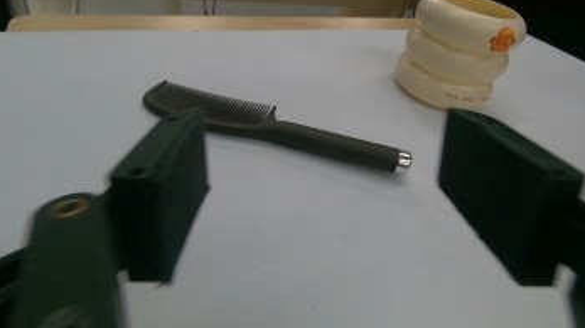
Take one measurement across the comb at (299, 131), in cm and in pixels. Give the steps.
True size ≈ 21.6 cm
Endpoints: (146, 95), (411, 159)
Size in the image = sqrt((411 - 146)^2 + (159 - 95)^2) = 273 px
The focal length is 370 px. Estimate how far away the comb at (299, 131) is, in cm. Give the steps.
Distance = focal length * true size / size in the image = 370 * 21.6 / 273 = 29.3 cm
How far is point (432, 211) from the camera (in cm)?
25.6
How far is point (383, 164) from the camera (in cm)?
26.7
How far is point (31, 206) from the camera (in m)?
0.205
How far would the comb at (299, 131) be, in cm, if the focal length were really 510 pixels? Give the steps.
Distance = focal length * true size / size in the image = 510 * 21.6 / 273 = 40.4 cm
